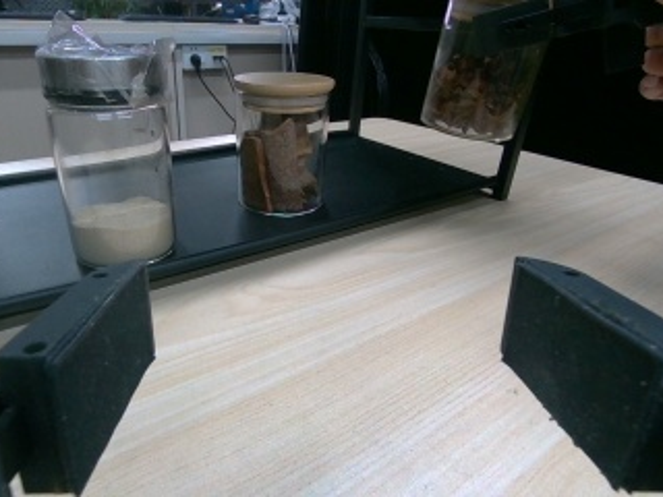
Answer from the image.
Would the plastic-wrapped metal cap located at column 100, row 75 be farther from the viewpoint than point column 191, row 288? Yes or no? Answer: No.
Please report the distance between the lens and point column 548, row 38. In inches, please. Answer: 9.9 inches.
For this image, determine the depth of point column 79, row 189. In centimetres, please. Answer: 20.9 centimetres.
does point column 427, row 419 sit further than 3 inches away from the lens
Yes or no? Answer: Yes.
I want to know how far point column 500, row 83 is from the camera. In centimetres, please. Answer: 28.8 centimetres.
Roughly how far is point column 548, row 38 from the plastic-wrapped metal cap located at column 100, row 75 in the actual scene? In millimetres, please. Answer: 230 millimetres.
